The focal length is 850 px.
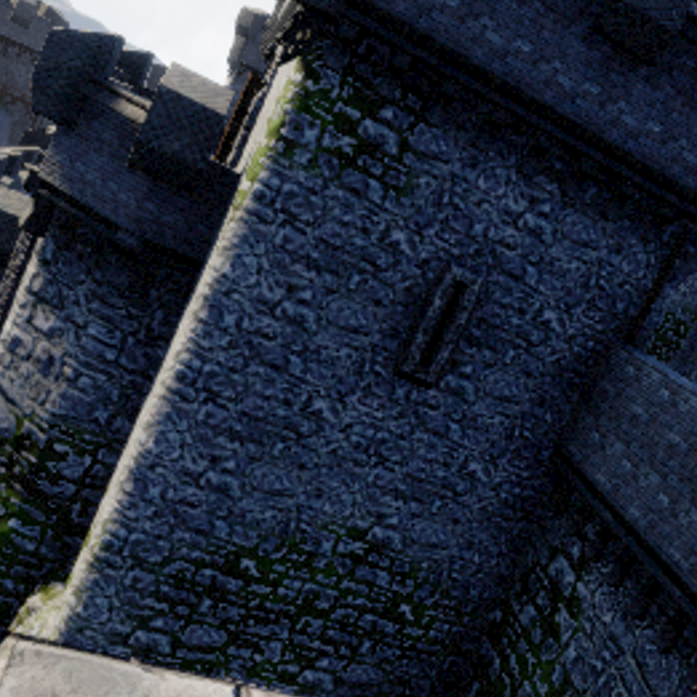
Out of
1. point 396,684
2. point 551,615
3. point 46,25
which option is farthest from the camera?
point 46,25

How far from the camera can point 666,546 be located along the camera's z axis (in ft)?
42.5

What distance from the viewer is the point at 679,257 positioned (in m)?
17.1

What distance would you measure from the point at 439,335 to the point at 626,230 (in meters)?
4.40

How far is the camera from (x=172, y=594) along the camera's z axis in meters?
17.8

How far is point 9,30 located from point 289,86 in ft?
210

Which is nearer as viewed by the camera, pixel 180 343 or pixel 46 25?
pixel 180 343

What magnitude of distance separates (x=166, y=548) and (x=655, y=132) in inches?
489

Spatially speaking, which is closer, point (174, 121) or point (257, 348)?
point (257, 348)

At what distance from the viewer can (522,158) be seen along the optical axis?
16.2 meters

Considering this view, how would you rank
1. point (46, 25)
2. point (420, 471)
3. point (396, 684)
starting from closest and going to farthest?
point (420, 471), point (396, 684), point (46, 25)

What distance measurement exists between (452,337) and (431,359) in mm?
603

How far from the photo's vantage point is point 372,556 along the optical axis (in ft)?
59.3

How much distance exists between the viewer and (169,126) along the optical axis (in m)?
18.7

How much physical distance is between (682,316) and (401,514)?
66.6 feet

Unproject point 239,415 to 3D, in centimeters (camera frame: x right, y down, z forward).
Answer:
(-190, 130, 1694)

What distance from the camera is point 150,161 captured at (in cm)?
1892

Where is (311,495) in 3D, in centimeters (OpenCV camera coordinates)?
(-61, 297, 1754)

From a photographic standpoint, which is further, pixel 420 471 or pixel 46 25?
pixel 46 25

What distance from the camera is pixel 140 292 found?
2029cm

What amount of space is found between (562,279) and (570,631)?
274 inches

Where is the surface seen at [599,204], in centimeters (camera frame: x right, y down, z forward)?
(507, -289, 1660)

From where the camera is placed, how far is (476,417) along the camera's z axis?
1752 cm
